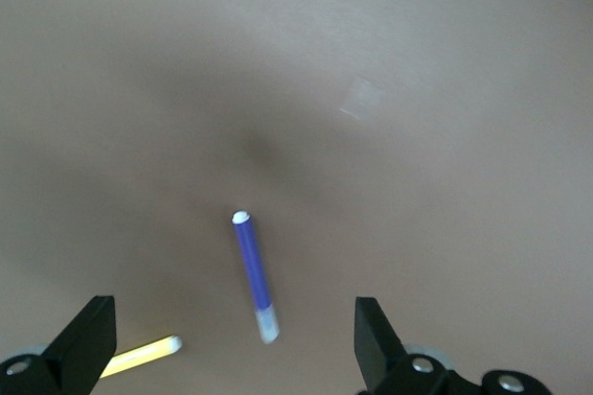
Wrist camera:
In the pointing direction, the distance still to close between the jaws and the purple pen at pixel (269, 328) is 22.1 centimetres.
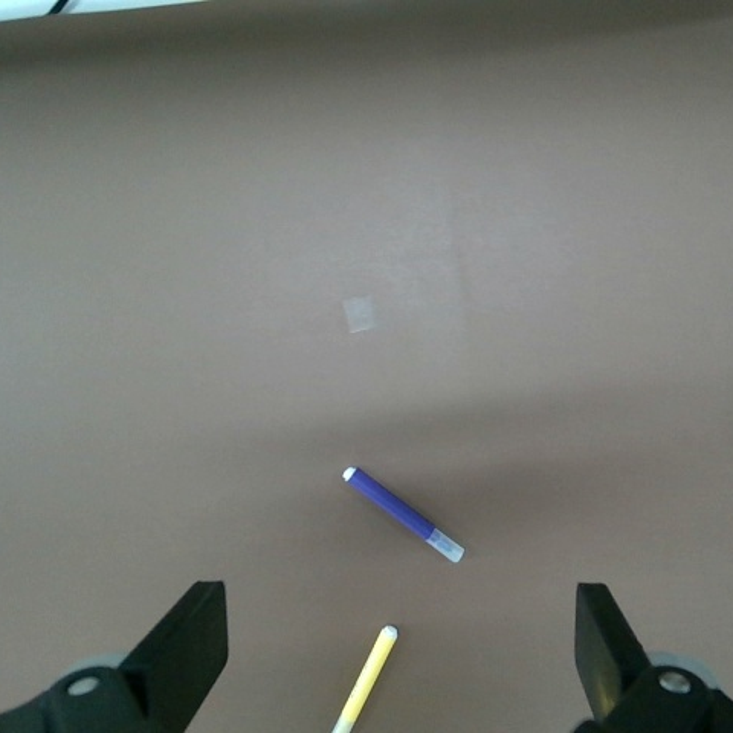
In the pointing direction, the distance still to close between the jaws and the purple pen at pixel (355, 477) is 37.1 centimetres.
